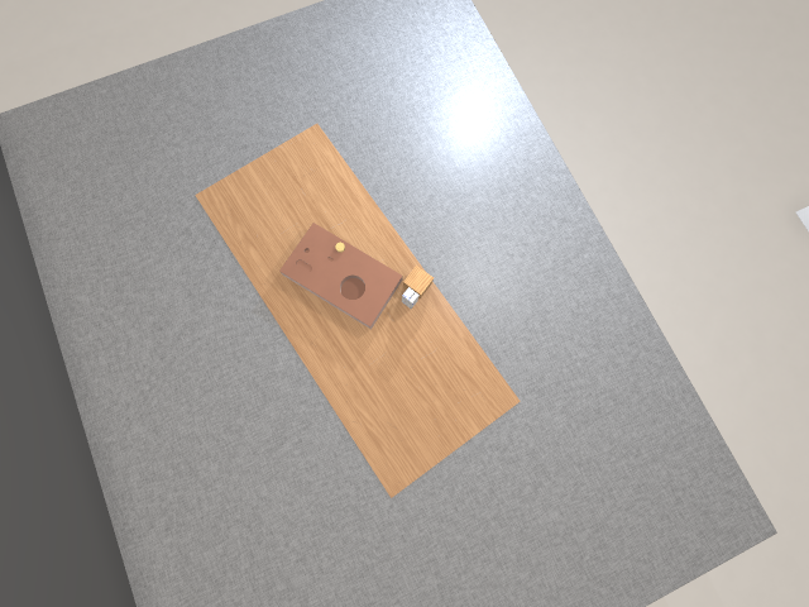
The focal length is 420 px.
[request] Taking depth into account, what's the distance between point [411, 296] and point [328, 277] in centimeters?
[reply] 15.6
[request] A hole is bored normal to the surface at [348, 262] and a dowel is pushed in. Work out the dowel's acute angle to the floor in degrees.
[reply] 90
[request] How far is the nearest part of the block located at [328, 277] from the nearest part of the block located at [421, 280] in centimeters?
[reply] 0.8
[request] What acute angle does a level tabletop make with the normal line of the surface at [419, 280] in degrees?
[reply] 90
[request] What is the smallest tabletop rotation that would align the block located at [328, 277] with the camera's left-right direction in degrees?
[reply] 31
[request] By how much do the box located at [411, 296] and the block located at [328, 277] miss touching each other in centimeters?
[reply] 2.0
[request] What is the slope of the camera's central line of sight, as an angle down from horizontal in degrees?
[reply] 78
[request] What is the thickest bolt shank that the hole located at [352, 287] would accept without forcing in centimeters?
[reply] 4.6
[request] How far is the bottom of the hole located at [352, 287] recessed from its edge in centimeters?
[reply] 1.9
